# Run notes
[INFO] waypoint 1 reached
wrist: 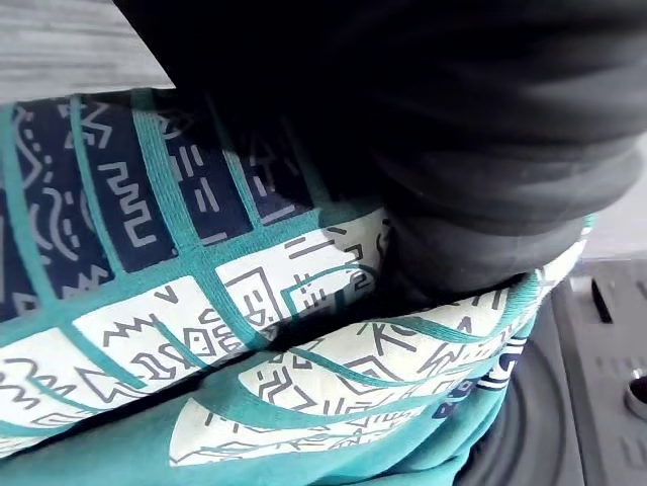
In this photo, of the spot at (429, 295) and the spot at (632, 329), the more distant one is the spot at (632, 329).
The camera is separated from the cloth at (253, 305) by 2.6 inches.
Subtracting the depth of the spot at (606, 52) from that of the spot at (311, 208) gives 1.0 inches.
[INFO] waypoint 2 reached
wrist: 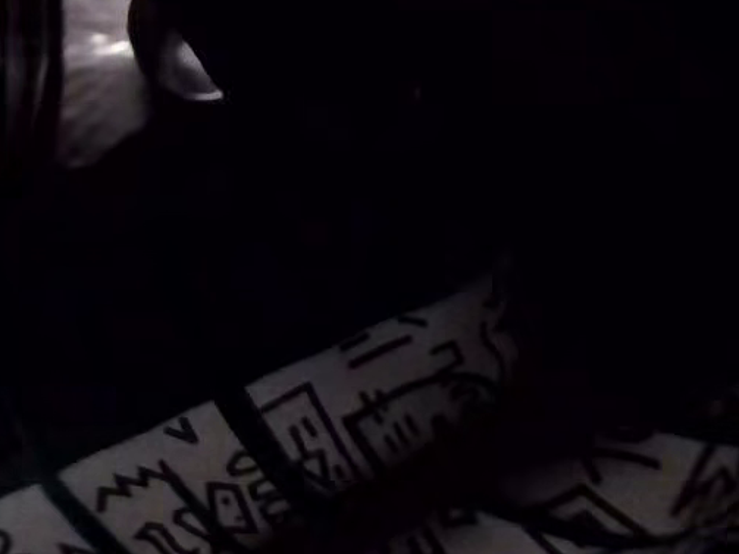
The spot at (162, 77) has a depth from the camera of 3.4 inches.
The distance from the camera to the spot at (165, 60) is 3.3 inches.
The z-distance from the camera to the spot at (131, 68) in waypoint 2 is 3.4 inches.
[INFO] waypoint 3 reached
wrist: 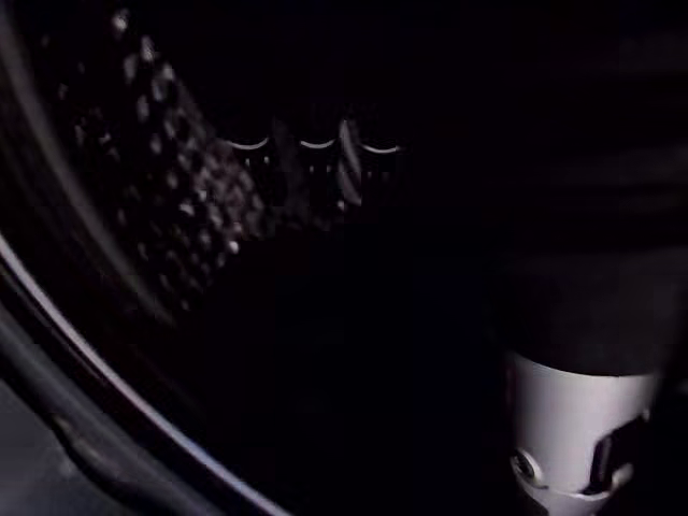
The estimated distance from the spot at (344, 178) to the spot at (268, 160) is 0.8 inches.
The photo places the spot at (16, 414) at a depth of 3.4 inches.
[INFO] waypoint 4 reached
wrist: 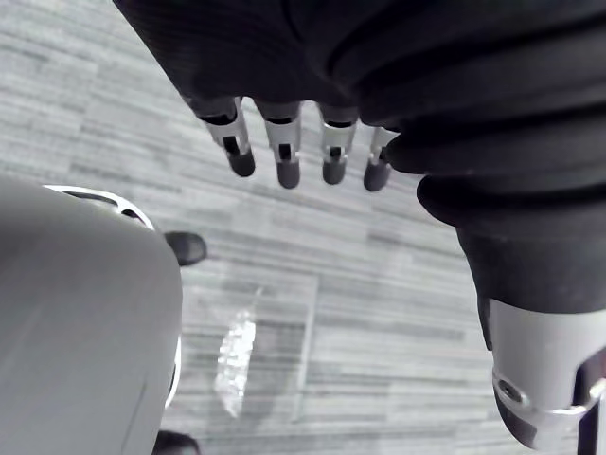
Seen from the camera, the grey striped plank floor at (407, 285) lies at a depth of 29.0 inches.
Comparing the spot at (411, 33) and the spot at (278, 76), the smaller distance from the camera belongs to the spot at (411, 33).
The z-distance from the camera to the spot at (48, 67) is 20.1 inches.
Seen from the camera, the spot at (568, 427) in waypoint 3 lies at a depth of 2.1 inches.
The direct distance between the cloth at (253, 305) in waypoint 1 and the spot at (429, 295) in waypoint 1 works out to 1.6 inches.
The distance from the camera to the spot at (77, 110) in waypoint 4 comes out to 20.5 inches.
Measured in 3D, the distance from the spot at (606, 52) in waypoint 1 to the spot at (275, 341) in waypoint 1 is 3.0 inches.
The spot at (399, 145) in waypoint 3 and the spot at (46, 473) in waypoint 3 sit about 5.0 inches from each other.
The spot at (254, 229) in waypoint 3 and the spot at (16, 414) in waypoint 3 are 3.1 inches apart.
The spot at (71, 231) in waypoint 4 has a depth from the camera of 6.6 inches.
